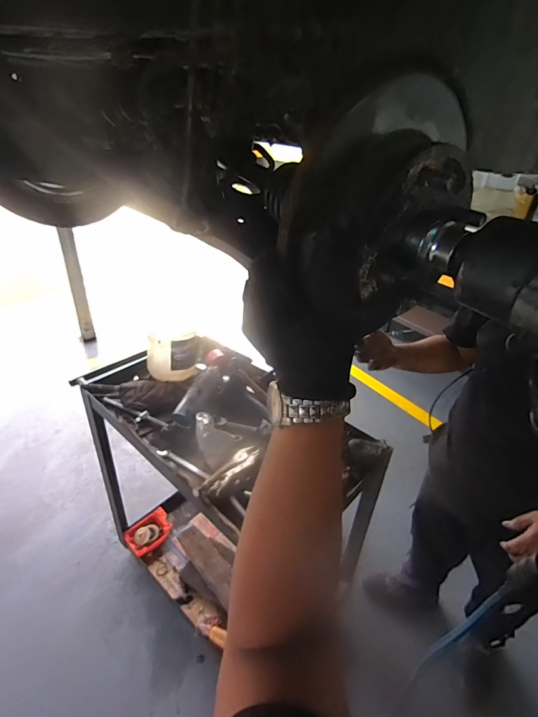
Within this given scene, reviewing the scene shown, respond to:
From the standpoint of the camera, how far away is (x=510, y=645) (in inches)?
50.33

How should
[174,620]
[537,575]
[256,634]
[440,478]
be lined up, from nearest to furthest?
[256,634] → [537,575] → [440,478] → [174,620]

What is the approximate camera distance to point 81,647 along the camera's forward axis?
4.397 feet

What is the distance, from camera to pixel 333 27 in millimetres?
524

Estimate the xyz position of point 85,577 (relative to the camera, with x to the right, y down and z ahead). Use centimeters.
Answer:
(-72.7, 86.8, 152.3)

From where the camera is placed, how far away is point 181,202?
1.307 feet

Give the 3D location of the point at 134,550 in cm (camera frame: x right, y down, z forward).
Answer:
(-52.8, 75.7, 151.3)

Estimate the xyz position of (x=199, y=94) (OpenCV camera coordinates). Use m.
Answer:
(-0.098, -0.376, 0.547)

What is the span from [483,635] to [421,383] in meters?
1.464

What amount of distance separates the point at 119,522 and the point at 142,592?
0.904ft

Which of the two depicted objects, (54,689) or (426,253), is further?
(54,689)

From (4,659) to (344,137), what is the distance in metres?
1.838

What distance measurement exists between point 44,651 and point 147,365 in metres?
1.087

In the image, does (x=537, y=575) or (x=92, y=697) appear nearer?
(x=537, y=575)

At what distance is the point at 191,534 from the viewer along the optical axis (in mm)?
1555

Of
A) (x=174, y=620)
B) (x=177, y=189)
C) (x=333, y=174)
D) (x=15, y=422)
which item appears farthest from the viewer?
(x=15, y=422)

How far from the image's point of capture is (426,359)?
0.941 meters

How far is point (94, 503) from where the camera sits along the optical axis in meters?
1.768

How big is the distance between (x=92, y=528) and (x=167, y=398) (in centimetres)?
92.6

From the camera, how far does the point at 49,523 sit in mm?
1676

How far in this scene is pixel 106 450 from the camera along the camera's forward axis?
4.276 feet

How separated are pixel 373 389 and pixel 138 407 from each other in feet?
5.934

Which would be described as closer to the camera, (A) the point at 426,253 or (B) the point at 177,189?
(A) the point at 426,253
